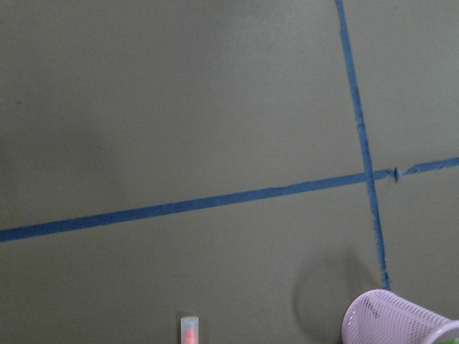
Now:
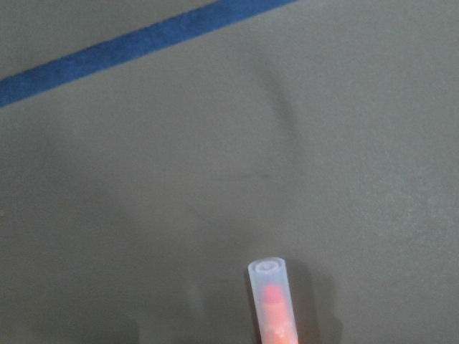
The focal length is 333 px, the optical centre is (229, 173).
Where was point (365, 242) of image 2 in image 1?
[235, 312]
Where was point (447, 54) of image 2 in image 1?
[278, 234]
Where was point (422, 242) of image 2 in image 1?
[260, 315]
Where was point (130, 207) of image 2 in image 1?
[130, 283]
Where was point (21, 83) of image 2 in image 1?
[93, 218]
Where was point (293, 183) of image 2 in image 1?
[207, 281]
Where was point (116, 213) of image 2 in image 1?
[122, 285]
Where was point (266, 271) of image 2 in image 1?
[189, 322]
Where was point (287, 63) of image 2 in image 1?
[213, 228]
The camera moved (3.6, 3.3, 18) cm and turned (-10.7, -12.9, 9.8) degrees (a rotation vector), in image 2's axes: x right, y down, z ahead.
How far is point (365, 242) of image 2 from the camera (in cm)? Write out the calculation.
Same point in image 1: (235, 312)
Lens distortion: small
Without the rotation = (235, 312) rotated by (10.7, 12.9, -9.8) degrees = (327, 238)
Parallax in x = 327 − 365 = -38 px
Pixels from centre = 327 − 229 = 98 px
Depth = (focal length × move right − pixels from centre × move ahead) / parallax = (333 × 3.6 − 98 × 18) / (-38) = (1198.8 − 1764) / (-38) = -565.2 / (-38) = 14.9 cm
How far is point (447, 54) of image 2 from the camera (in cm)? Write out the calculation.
Same point in image 1: (278, 234)
Lens distortion: small
Without the rotation = (278, 234) rotated by (10.7, 12.9, -9.8) degrees = (362, 157)
Parallax in y = 157 − 54 = 103 px
Pixels from centre = 157 − 173 = -16 px
Depth = (focal length × move down − pixels from centre × move ahead) / parallax = (333 × 3.3 − (-16) × 18) / 103 = (1098.9 − (-288)) / 103 = 1386.9 / 103 = 13.5 cm
